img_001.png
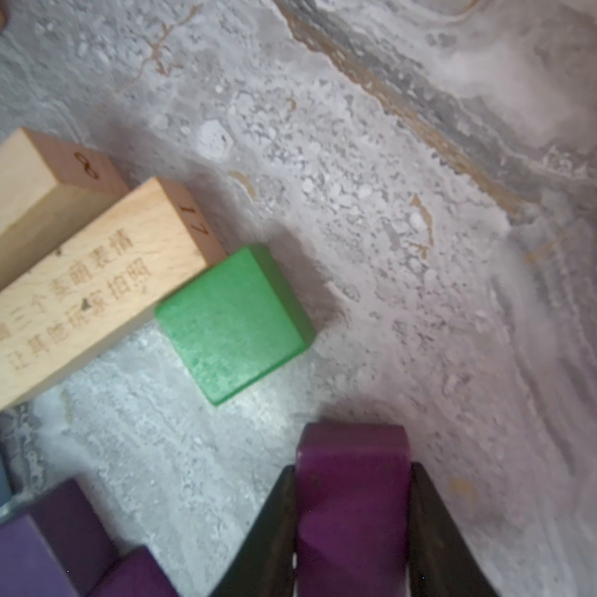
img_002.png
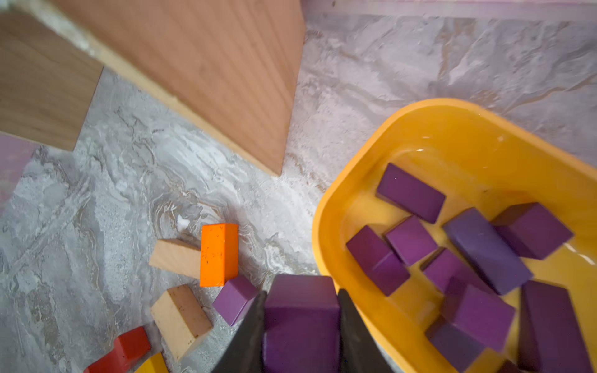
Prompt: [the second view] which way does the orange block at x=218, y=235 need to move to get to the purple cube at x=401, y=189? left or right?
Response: Right.

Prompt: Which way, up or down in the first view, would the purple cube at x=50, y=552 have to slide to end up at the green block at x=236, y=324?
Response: Up.

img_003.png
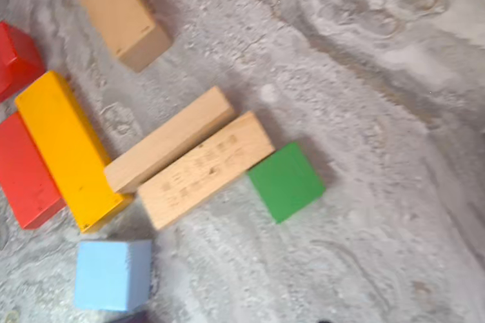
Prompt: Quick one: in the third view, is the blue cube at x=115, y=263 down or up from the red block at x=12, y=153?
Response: Down.

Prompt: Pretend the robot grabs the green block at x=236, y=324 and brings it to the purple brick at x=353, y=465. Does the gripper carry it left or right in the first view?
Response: Right.

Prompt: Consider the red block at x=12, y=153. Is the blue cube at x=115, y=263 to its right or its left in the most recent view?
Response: Right.

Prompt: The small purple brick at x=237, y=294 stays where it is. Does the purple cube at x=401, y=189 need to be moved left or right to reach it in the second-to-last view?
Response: Left.

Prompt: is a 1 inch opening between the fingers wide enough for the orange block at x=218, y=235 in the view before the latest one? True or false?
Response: False.

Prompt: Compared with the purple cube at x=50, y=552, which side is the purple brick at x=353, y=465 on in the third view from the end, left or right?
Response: Right.

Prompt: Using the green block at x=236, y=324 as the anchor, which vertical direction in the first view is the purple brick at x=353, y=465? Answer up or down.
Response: Down.

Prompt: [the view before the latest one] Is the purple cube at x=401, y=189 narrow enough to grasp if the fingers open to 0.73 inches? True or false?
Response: False.

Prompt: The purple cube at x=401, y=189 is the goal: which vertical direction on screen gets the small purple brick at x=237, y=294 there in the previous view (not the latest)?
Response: Up.

